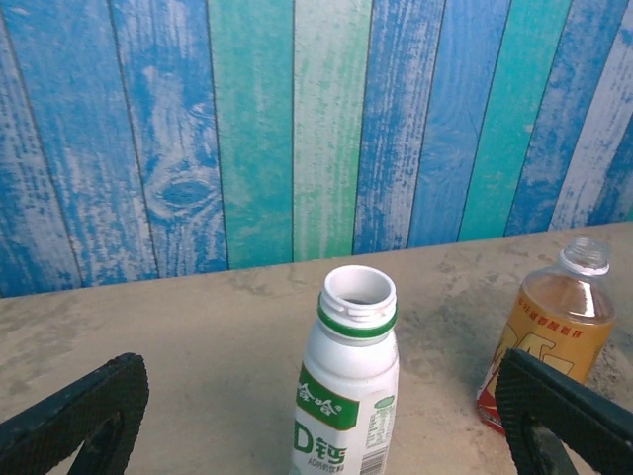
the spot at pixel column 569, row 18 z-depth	523 millimetres.
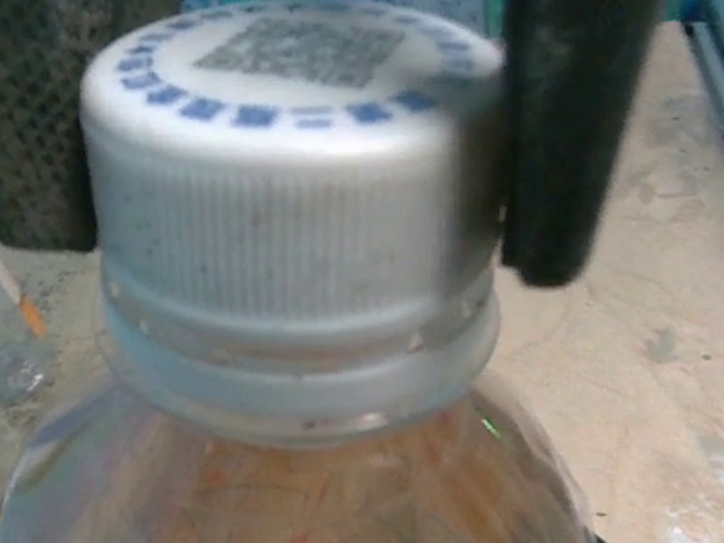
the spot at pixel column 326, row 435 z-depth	56 millimetres.
